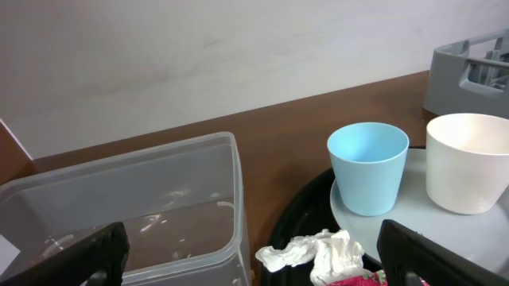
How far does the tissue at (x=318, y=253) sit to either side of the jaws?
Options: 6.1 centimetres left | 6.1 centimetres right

6.1 centimetres right

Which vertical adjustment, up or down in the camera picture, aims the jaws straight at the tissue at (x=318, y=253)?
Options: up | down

down

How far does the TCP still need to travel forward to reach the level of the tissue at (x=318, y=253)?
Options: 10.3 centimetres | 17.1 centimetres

10.3 centimetres

